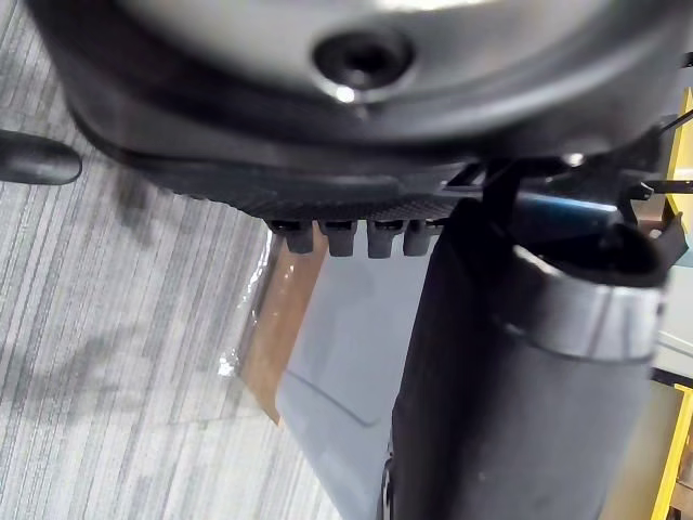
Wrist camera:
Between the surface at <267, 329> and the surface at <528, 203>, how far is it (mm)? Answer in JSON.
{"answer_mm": 669}
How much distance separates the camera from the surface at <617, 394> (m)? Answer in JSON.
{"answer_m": 0.06}
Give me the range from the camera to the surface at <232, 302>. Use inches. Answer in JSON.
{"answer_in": 27}
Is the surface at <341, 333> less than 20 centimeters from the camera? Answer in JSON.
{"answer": false}
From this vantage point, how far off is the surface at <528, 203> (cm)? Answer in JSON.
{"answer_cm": 6}
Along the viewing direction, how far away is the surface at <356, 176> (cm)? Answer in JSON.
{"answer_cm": 6}
